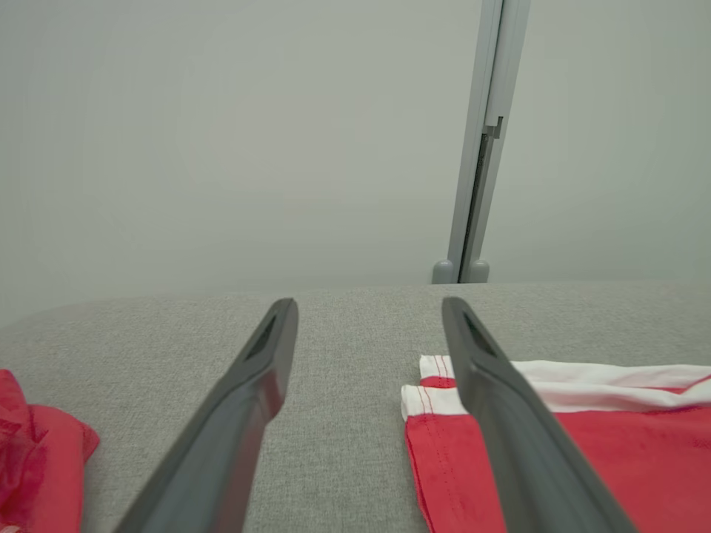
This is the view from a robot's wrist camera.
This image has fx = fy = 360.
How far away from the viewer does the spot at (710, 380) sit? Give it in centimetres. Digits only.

19.9

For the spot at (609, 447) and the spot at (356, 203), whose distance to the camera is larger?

spot at (356, 203)

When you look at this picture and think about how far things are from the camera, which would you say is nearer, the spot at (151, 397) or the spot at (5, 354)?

spot at (151, 397)

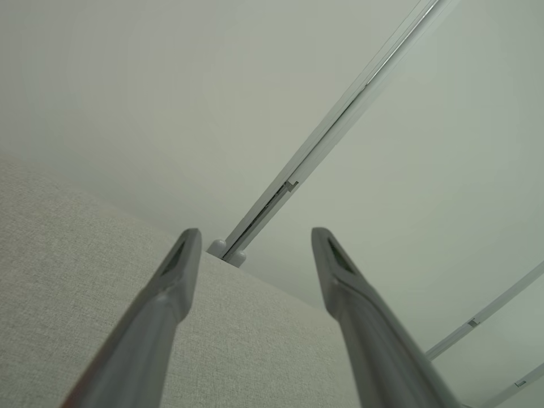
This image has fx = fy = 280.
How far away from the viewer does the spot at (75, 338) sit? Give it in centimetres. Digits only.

20.5

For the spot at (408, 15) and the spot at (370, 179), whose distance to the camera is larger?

spot at (370, 179)

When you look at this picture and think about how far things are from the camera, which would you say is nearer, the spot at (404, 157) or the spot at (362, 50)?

spot at (362, 50)

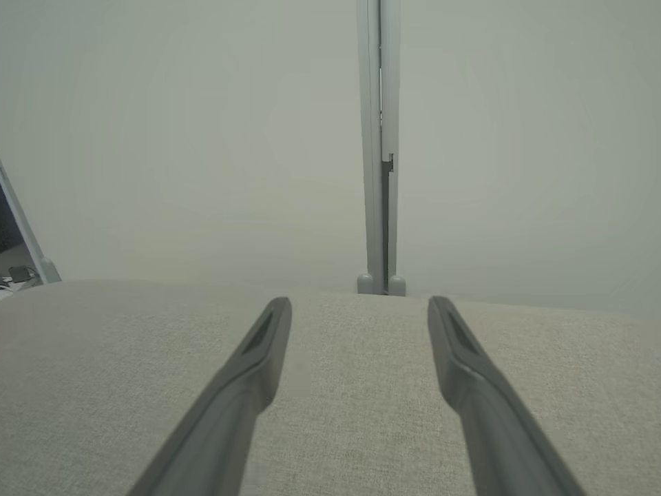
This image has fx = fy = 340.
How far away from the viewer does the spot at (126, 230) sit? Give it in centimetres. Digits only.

93.2

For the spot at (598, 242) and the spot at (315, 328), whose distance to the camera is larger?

spot at (598, 242)

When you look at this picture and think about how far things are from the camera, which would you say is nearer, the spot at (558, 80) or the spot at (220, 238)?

spot at (558, 80)

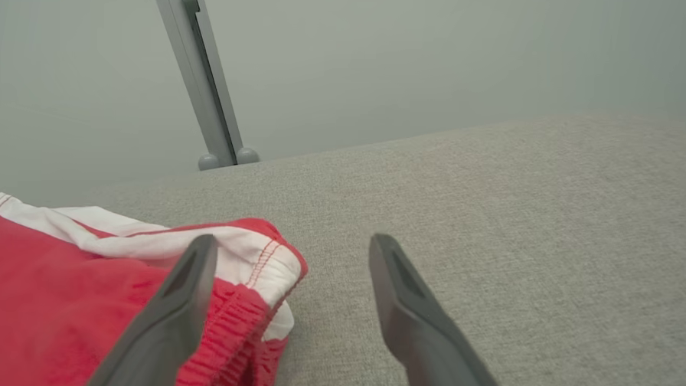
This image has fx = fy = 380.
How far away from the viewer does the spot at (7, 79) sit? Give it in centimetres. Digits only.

54.8

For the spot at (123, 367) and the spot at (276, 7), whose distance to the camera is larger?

spot at (276, 7)

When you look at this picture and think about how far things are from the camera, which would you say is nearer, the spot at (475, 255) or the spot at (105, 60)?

spot at (475, 255)

